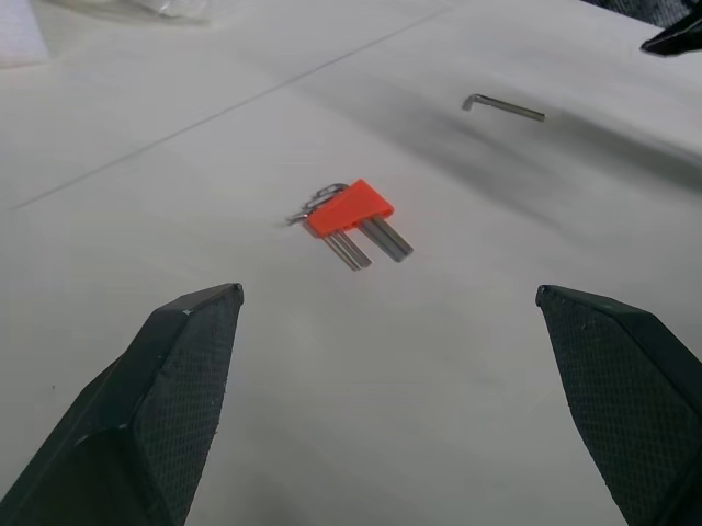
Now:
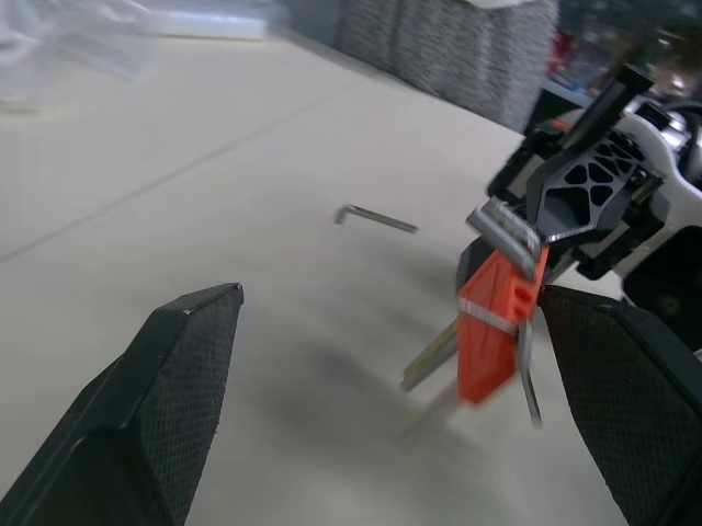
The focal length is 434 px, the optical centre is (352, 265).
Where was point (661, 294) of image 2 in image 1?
out of view
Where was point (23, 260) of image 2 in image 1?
[210, 126]
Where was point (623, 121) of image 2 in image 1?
out of view
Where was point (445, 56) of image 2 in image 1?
out of view
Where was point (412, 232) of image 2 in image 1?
[540, 120]
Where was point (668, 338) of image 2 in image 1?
on the gripper
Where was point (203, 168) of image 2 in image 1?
[342, 64]
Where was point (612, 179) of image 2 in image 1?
out of view
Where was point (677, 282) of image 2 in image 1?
out of view
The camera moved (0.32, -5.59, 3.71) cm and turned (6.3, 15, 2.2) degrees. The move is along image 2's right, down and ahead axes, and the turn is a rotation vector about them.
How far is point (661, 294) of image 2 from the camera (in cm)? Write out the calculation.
In image 1: out of view, so can't triangulate
Estimated depth ≈ 15.5 cm
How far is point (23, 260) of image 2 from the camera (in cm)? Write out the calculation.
In image 1: (210, 126)
Lens distortion: small
With the camera's turn undone = (210, 126) rotated by (-6.3, -15, -2.2) degrees = (71, 171)
Parallax in y = 171 - 260 = -89 px
Pixels from centre = 171 - 265 = -94 px
Depth = (focal length * move down - pixels from centre * move ahead) / parallax = (434 * (-5.59) - (-94) * 3.71) / (-89) = (-2426.06 - (-348.74)) / (-89) = -2077.32 / (-89) = 23.3 cm
